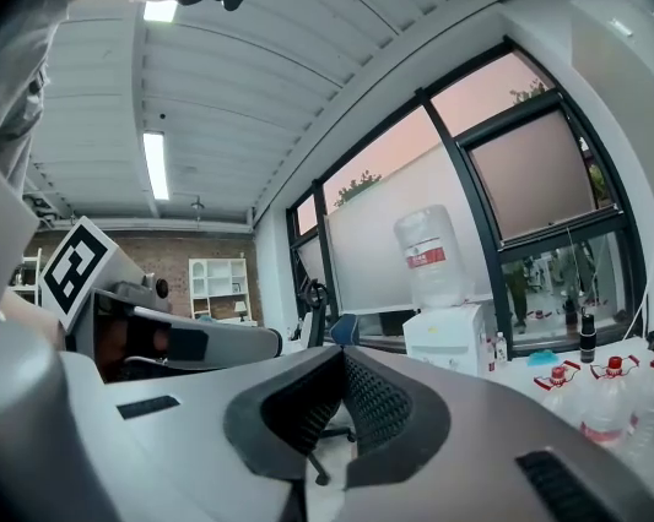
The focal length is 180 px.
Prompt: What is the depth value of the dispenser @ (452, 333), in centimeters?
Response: 58

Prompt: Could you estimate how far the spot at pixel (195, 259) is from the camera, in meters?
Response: 3.17

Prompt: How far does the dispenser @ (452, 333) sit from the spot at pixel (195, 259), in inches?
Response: 155

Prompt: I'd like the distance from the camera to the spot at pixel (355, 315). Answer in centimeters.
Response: 159

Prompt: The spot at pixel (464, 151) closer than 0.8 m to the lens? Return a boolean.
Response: False

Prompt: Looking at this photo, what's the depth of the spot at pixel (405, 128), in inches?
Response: 58

